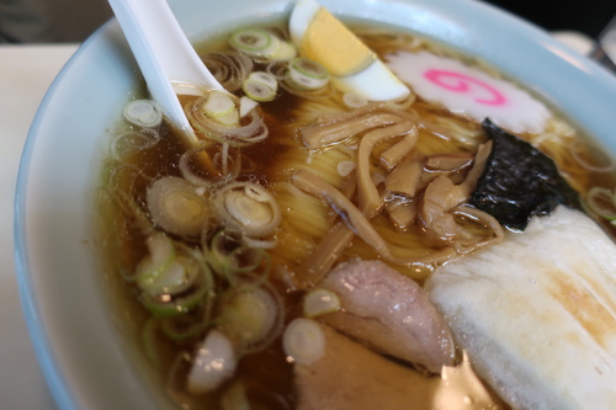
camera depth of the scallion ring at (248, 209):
165 mm
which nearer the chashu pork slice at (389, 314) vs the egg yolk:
The chashu pork slice
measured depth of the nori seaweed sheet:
195 mm
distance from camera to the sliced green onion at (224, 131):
184 mm
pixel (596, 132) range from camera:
236 mm
